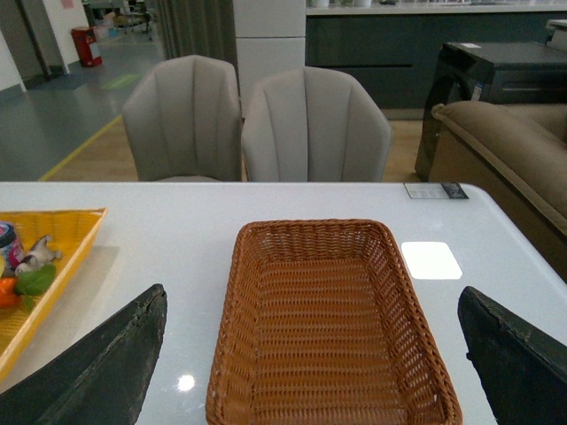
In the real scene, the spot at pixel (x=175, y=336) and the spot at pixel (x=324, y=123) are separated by 835 mm, point to point.
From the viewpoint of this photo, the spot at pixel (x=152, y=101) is 1352 mm away.
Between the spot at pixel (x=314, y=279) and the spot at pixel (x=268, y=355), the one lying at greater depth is the spot at pixel (x=314, y=279).
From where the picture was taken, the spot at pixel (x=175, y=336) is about 483 mm away.
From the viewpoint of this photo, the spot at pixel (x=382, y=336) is 466 mm away.
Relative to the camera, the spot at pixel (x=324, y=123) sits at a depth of 1121 mm.
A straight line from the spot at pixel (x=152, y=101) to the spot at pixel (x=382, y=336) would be 1245 mm long.
